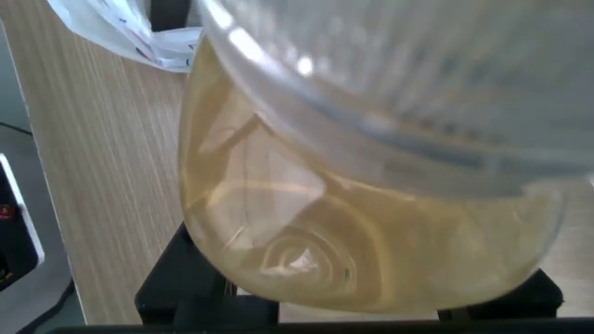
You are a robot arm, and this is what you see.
Operator: how far away is pixel (30, 234) from the camera in this shot
Measure in inches. Tell me briefly.
Robot: The camera is 28.6 inches from pixel (30, 234).
Operator: Tell me the distance from the viewpoint to pixel (45, 266). Measure in inches. Tell me briefly.
Robot: It's 28.5 inches away.
Operator: Let me know the depth of pixel (45, 256). Measure in inches. Tell me briefly.
Robot: It's roughly 28.6 inches from the lens.
Operator: Say how far pixel (45, 266) is from pixel (30, 234). Measure in inches. Tell me briefly.
Robot: Somewhere around 3.4 inches.
